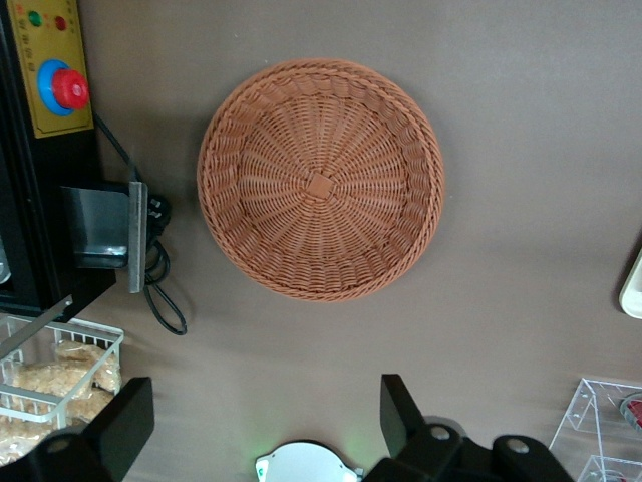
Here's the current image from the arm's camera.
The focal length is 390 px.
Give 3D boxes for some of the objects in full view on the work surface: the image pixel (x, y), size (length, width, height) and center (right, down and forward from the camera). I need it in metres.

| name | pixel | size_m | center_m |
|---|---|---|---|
| round wicker basket | [320, 180] | [0.280, 0.280, 0.059] | [-0.002, -0.066, 0.482] |

